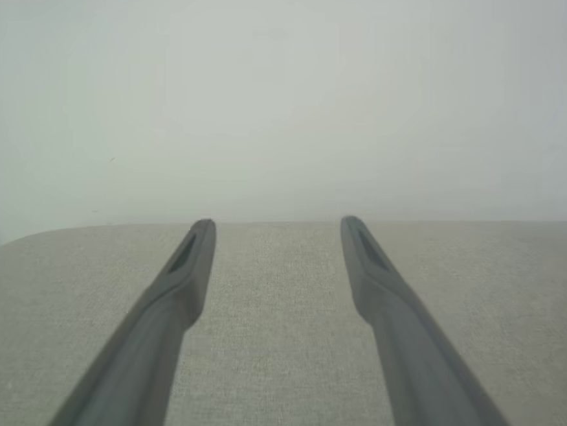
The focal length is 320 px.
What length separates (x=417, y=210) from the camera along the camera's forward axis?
65.5cm

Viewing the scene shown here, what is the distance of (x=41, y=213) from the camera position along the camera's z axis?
67.0 cm

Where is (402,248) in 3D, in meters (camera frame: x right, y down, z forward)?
(0.148, 0.043, 0.390)

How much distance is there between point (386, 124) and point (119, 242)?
0.481 meters

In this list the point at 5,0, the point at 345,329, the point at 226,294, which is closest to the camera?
the point at 345,329

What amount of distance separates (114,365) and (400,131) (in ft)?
1.994

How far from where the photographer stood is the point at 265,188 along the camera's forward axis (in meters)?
0.635

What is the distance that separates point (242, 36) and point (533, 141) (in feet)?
1.905

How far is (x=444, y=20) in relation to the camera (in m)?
0.502

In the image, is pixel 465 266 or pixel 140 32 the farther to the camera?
pixel 140 32

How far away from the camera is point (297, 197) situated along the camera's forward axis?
644 millimetres

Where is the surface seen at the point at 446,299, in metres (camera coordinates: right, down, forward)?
(0.158, 0.084, 0.303)

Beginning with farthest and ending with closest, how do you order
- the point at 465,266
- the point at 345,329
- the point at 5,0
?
the point at 5,0, the point at 465,266, the point at 345,329

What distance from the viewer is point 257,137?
59.0cm

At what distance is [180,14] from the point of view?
50.4 centimetres

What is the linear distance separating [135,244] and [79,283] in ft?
0.284

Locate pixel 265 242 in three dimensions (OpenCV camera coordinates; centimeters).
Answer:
(-2.3, 3.7, 41.2)

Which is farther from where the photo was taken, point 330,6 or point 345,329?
point 330,6

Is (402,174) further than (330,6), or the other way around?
(402,174)

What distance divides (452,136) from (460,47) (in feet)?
0.508

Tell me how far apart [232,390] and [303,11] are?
53.4 cm

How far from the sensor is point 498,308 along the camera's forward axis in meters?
0.291

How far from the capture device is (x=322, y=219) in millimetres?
663
